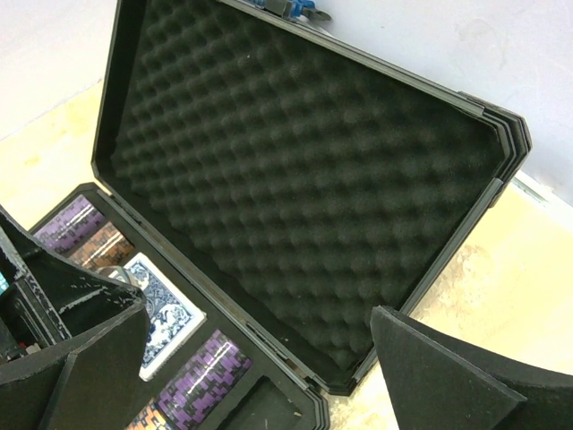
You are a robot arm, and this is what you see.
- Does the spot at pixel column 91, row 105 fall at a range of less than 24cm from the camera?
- No.
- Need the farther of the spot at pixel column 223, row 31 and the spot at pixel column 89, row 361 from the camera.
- The spot at pixel column 223, row 31.
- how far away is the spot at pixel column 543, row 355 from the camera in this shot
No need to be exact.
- 32cm.
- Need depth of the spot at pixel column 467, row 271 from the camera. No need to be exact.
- 36cm.
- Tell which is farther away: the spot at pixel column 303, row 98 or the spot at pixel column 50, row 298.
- The spot at pixel column 303, row 98.
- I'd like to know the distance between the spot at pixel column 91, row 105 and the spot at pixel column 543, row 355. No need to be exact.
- 59cm.
